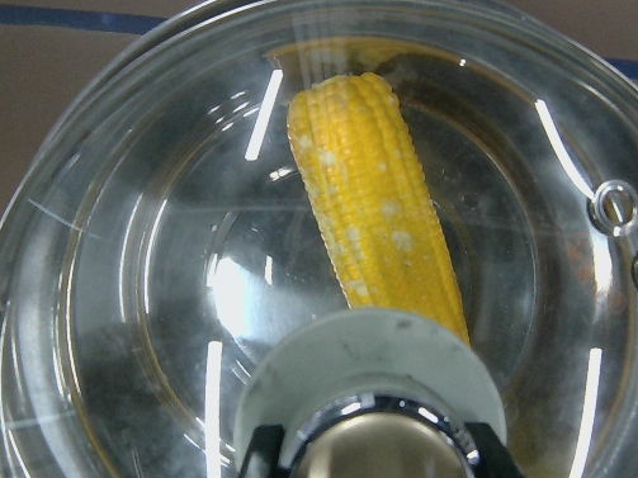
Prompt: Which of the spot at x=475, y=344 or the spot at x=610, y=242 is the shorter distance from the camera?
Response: The spot at x=610, y=242

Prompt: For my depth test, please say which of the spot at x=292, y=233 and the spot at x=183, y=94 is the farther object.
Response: The spot at x=292, y=233

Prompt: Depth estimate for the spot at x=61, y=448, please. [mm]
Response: 201 mm

